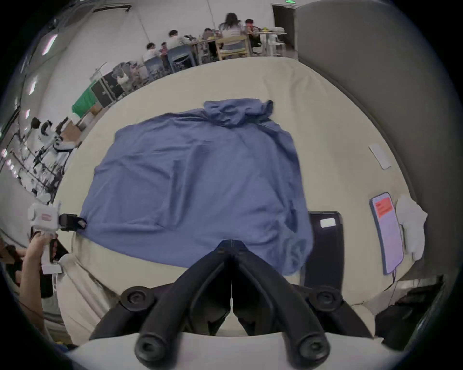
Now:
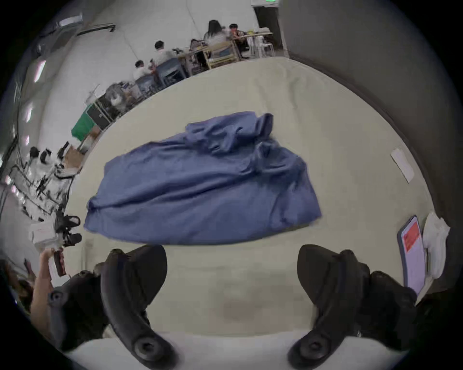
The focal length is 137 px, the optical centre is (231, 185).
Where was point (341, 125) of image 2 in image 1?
[329, 118]
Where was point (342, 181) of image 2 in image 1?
[324, 154]
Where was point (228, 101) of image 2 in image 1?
[238, 89]
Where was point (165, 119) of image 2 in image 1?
[177, 98]
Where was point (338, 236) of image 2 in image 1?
[320, 191]
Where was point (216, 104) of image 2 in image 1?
[226, 91]
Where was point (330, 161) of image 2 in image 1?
[316, 140]
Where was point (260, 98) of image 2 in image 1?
[265, 90]
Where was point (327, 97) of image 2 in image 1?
[322, 97]
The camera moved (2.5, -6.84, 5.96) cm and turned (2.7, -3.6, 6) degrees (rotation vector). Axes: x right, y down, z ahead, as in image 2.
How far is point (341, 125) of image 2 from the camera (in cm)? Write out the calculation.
In image 1: (329, 118)
Lens distortion: too large to triangulate
Depth ≈ 23.1 cm
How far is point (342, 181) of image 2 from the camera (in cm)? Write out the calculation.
In image 1: (324, 154)
Lens distortion: too large to triangulate
Depth ≈ 17.8 cm
